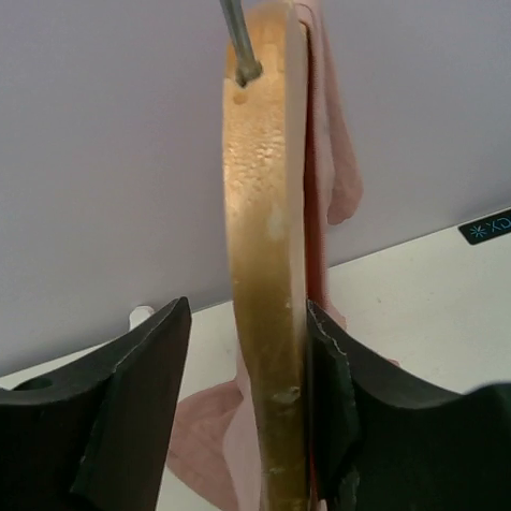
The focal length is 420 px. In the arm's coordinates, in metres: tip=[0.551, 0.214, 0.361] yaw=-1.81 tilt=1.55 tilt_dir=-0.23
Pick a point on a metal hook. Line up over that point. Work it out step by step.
Metal hook: pixel (250, 70)
Where the gripper would land: (323, 486)
Offset right in the image ~ 0.020 m (measured parallel to the ground, though from here the point appears left of the landing spot)
Offset up in the image ~ 0.011 m
Image right, in the arm's axes = (cos(yaw), sin(yaw)) = (cos(-1.81), sin(-1.81)) = (-0.237, -0.972)
Image up, in the arm's axes = (-sin(yaw), cos(yaw)) = (0.972, -0.237)
Move = offset right * image right + offset up * image up = 0.020 * (-0.237, -0.972) + 0.011 * (0.972, -0.237) = (0.006, -0.022) m
Goal = tip + move = (0.551, 0.214) + (0.006, -0.022) = (0.557, 0.192) m
Distance to move = sqrt(0.006**2 + (-0.022)**2) = 0.023 m
Already lined up (within 0.02 m)? 0.023 >= 0.02, so no
